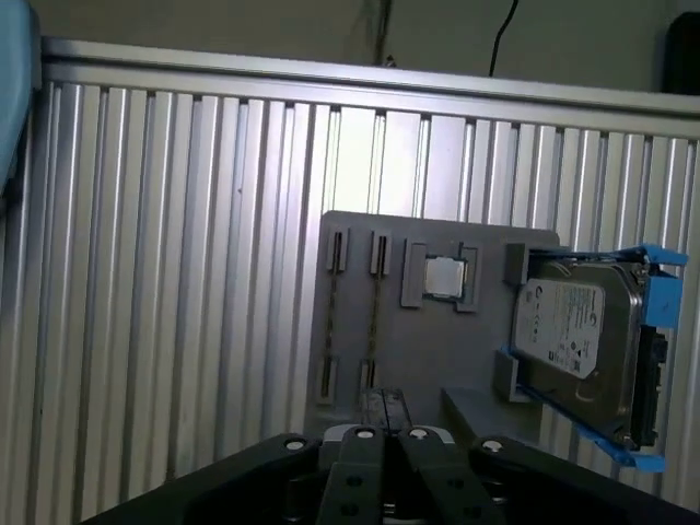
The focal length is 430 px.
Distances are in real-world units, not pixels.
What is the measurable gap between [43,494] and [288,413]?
0.228 metres

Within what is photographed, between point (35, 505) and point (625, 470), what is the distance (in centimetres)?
52.6

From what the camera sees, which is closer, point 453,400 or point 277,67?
point 453,400

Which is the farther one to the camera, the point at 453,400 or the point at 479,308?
the point at 479,308

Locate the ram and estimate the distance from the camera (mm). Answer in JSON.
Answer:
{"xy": [374, 317], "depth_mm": 367}

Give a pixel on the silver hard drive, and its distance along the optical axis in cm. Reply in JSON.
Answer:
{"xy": [574, 340], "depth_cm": 27.6}

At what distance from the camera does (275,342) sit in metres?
0.378

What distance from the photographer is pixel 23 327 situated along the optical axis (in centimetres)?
37.3

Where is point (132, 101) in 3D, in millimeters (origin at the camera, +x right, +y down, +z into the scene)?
(-187, -143, 368)

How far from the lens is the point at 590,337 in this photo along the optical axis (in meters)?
0.261

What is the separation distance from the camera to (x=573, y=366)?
0.902ft

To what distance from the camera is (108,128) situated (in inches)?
14.49

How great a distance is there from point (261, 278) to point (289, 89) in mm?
164

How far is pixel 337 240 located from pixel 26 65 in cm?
27.0

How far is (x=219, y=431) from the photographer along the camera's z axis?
1.241 ft

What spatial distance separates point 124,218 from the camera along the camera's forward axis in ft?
1.217

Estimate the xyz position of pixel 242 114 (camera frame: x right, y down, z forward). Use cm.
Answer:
(-9.4, -13.3, 37.4)

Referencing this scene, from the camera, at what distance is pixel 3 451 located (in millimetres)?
376

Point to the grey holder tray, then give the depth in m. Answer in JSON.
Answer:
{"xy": [438, 362], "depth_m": 0.372}

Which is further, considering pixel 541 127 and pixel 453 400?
pixel 541 127

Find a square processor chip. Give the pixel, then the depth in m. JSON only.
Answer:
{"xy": [443, 277], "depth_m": 0.361}
